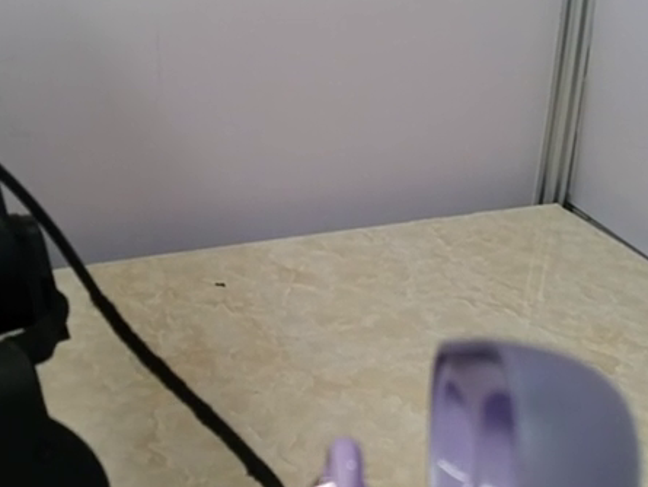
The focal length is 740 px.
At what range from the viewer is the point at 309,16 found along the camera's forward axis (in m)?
0.804

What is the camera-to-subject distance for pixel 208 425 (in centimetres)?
54.1

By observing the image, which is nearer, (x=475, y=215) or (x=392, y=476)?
(x=392, y=476)

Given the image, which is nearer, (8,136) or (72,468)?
(72,468)

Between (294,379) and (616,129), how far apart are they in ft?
1.840

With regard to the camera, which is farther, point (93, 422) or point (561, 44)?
point (561, 44)

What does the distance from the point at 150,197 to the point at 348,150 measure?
0.792 ft

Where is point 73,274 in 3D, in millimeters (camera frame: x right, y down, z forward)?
(-262, 32, 754)

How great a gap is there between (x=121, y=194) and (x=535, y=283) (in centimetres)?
45.6

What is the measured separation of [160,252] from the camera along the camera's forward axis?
0.851 metres

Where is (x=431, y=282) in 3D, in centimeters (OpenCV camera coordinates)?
(11.1, 3.9, 75.9)

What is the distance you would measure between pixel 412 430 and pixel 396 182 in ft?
1.474

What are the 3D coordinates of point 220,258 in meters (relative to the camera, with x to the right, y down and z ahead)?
(-0.111, 0.016, 0.796)

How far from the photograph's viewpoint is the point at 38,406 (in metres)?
0.194

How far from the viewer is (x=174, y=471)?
0.495 meters

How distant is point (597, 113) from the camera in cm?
93.3

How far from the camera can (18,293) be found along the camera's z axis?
10.22 inches

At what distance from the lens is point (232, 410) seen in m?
0.558

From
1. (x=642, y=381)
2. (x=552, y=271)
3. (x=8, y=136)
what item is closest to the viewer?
(x=642, y=381)

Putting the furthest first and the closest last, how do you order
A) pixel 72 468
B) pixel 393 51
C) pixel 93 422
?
1. pixel 393 51
2. pixel 93 422
3. pixel 72 468

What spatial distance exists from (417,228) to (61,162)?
0.413 metres

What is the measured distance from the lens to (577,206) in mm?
1001

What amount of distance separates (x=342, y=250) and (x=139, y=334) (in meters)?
0.262
